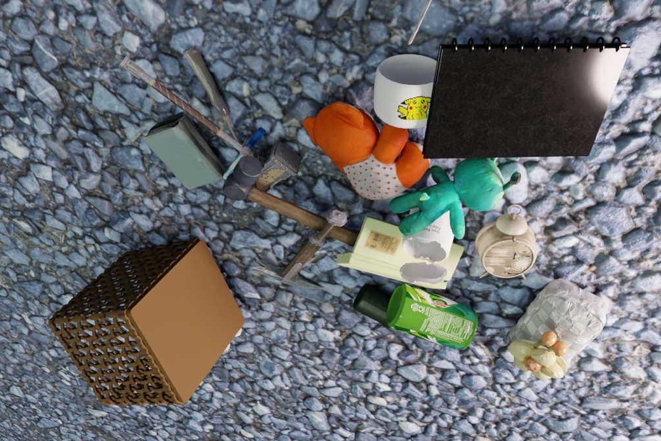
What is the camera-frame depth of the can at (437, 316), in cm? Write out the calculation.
Edge pixels: (388, 302), (475, 332)
Physical size parallel to the image plane ≈ 16.4 cm
Size in pixels = √((475 - 388)² + (332 - 302)²) = 92 px
Focal length ≈ 600 px
Depth = focal length × physical size / size in pixels = 600 × 16.4 / 92 = 107.0 cm
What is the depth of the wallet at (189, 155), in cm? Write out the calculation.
Edge pixels: (162, 120), (210, 184)
Physical size parallel to the image plane ≈ 13.7 cm
Size in pixels = √((210 - 162)² + (184 - 120)²) = 80 px
Depth = focal length × physical size / size in pixels = 600 × 13.7 / 80 = 102.8 cm
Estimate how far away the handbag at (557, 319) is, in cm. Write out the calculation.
Edge pixels: (583, 289), (522, 370)
Physical size parallel to the image plane ≈ 16.6 cm
Size in pixels = √((583 - 522)² + (370 - 289)²) = 101 px
Depth = focal length × physical size / size in pixels = 600 × 16.6 / 101 = 98.6 cm
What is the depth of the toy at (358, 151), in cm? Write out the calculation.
Edge pixels: (328, 104), (404, 192)
Physical size parallel to the image plane ≈ 17.2 cm
Size in pixels = √((404 - 328)² + (192 - 104)²) = 116 px
Depth = focal length × physical size / size in pixels = 600 × 17.2 / 116 = 89.0 cm
